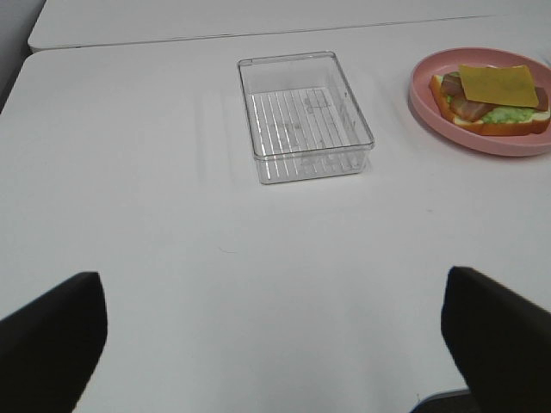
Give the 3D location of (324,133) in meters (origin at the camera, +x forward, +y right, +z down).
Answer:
(0.539, 0.064, -0.068)

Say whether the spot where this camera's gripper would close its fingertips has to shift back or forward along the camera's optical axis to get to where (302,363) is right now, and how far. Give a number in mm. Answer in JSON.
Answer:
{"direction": "forward", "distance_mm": 227}

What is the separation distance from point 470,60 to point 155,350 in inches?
22.01

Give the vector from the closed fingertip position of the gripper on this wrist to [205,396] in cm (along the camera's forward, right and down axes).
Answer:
(21.1, -5.3, 13.0)

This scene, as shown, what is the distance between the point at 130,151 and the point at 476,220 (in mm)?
398

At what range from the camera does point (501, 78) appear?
21.61 inches

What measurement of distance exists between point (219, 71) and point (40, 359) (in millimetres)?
579

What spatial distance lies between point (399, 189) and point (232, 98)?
259 millimetres

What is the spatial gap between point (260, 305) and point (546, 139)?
1.318 ft

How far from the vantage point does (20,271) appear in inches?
15.99

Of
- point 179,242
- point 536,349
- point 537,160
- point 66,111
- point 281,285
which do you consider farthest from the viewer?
point 66,111

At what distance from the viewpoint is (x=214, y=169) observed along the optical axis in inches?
19.58

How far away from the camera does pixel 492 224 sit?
1.449ft

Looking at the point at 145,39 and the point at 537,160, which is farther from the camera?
the point at 145,39

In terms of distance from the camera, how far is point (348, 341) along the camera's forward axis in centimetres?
35.9

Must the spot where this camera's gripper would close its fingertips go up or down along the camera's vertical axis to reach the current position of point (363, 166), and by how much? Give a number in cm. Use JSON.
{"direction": "up", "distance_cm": 5.6}

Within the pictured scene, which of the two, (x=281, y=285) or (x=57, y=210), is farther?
(x=57, y=210)

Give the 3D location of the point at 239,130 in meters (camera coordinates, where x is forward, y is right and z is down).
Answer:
(0.542, -0.044, -0.073)

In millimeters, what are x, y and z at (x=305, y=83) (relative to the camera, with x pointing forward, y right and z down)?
(599, 44, -146)

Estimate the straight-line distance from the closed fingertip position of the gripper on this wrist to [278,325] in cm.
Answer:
26.3

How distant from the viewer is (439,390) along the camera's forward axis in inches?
13.15

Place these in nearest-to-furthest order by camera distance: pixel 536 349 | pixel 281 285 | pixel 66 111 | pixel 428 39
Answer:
pixel 536 349
pixel 281 285
pixel 66 111
pixel 428 39

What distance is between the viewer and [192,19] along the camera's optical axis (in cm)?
73.2

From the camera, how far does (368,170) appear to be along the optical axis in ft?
1.624

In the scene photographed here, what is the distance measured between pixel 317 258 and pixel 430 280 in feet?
0.347

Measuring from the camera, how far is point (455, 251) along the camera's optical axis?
41.9 cm

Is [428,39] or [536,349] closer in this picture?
[536,349]
